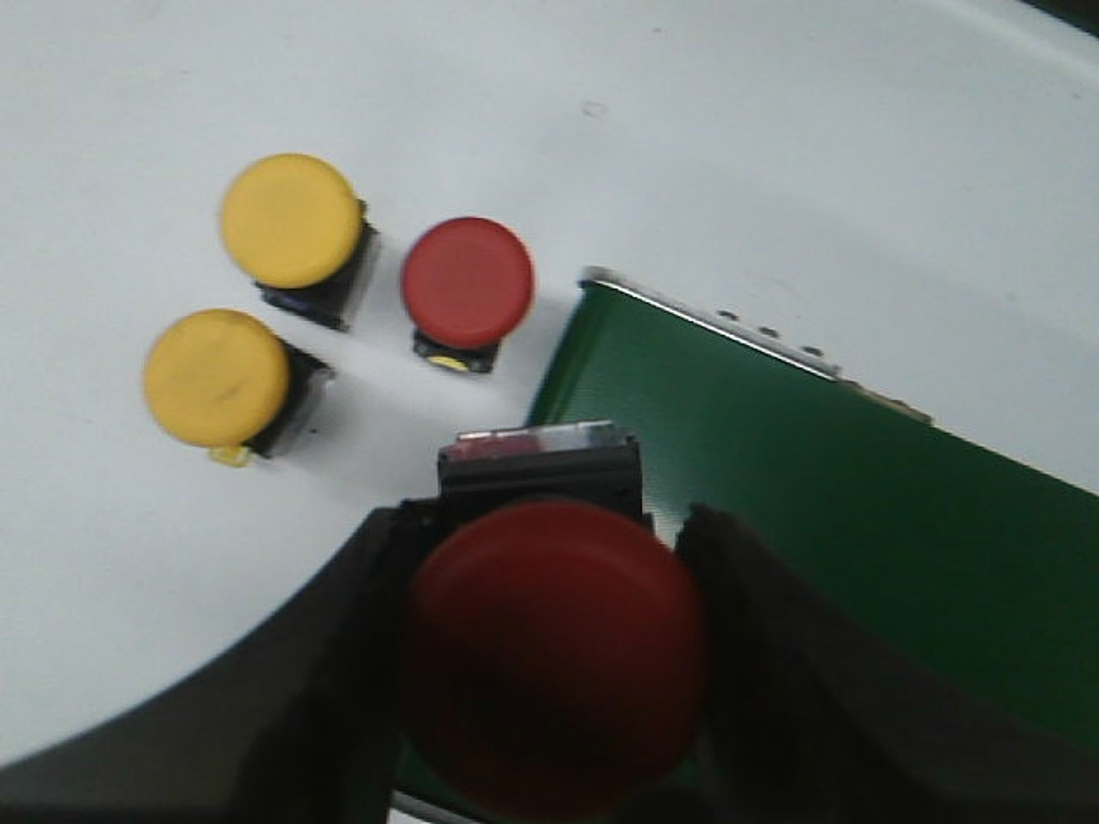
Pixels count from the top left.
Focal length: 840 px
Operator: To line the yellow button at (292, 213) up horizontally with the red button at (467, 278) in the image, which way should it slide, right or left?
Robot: Right
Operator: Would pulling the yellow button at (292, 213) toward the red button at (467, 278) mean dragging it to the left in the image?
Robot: No
